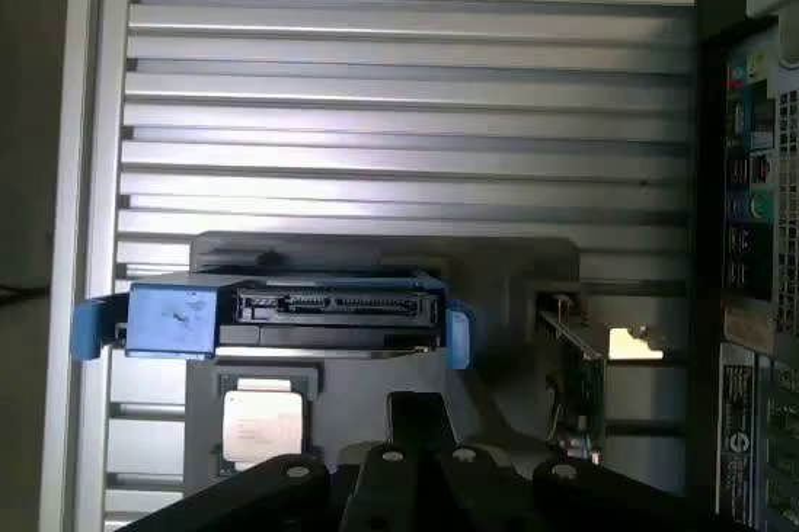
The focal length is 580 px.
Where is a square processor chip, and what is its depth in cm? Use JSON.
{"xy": [262, 423], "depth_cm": 30.4}
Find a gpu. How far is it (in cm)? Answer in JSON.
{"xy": [585, 384], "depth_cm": 25.7}
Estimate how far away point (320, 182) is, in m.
0.33
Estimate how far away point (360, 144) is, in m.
0.33
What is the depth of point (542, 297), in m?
0.28
